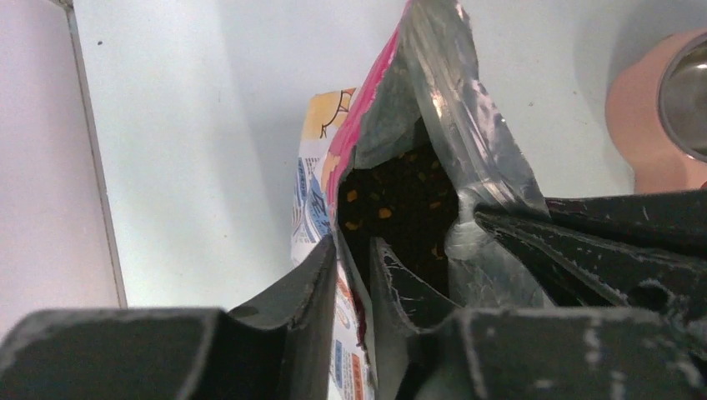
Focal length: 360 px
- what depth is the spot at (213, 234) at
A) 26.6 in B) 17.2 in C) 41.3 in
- B
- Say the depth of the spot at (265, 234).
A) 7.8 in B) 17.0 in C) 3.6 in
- B
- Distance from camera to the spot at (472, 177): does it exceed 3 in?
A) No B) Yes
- B
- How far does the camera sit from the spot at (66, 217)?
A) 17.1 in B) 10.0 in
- A
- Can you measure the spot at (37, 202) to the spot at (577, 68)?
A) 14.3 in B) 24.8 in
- B
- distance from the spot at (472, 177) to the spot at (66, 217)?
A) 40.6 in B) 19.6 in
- B
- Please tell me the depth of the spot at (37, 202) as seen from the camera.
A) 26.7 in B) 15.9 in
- B
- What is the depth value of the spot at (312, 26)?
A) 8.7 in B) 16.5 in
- B
